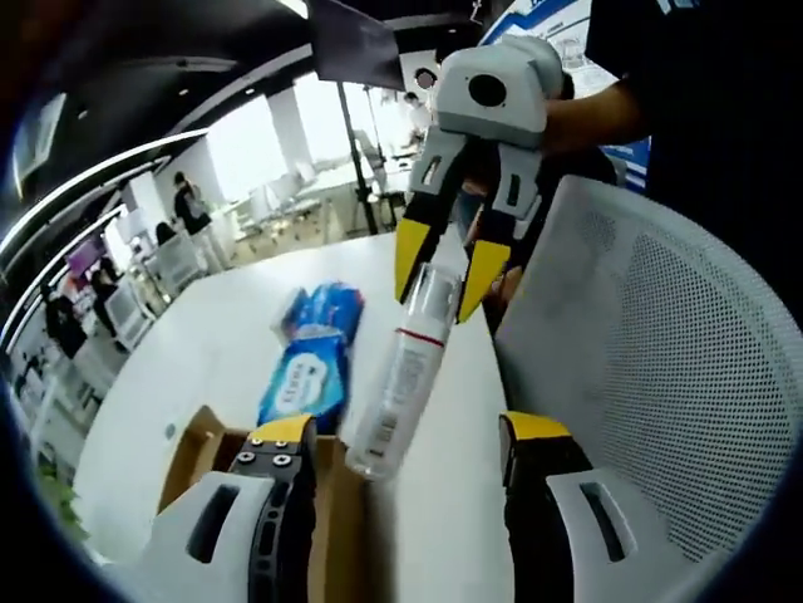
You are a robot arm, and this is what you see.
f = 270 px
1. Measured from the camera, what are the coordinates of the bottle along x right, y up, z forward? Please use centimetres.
(-1.2, -6.4, 11.8)
